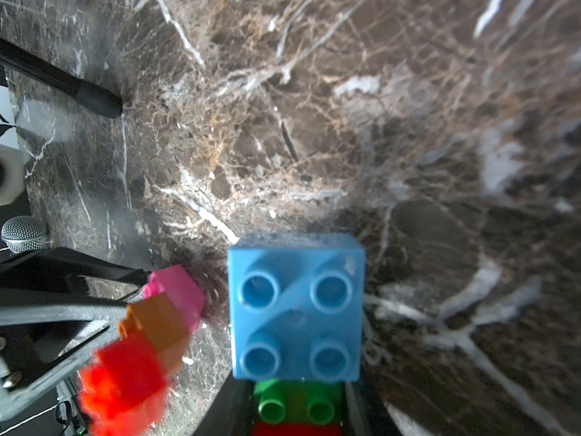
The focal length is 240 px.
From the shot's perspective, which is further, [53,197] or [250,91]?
[53,197]

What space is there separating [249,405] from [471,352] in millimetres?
70

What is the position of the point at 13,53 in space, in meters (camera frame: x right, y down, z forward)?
(-0.161, -0.089, 0.146)

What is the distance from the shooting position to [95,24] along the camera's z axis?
0.201m

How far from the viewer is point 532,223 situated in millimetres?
61

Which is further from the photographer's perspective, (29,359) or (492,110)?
(29,359)

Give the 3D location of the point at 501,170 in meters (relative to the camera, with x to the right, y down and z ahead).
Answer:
(0.056, -0.011, 0.064)

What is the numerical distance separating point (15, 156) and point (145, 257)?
0.096 m

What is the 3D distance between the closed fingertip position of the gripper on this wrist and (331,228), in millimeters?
51

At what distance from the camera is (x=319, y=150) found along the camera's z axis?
0.095 m

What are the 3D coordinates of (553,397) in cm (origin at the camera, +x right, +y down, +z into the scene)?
(7.0, 4.4, 6.3)

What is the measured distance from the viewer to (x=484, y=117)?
0.213 feet

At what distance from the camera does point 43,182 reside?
391 mm

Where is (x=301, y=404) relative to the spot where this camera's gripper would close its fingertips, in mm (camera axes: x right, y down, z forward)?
(2, 1, -19)

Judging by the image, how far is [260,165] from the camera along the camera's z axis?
11.4 cm

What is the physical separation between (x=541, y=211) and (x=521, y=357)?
1.48 inches

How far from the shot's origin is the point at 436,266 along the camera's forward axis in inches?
2.97

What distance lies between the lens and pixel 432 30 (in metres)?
0.069

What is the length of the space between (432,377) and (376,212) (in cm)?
5.5

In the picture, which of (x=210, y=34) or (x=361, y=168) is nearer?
(x=361, y=168)

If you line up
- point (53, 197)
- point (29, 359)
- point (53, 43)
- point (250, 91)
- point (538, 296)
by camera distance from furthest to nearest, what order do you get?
point (53, 197)
point (53, 43)
point (29, 359)
point (250, 91)
point (538, 296)

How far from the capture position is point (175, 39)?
0.459 feet

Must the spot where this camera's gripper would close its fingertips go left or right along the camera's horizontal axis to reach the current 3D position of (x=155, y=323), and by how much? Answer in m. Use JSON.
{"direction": "left", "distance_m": 0.073}

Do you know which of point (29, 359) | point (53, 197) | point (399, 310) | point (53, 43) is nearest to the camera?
point (399, 310)

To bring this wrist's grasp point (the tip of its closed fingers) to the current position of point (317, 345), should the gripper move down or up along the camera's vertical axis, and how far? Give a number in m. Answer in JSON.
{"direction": "up", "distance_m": 0.021}

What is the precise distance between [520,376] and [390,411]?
0.146ft

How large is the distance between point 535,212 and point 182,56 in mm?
166
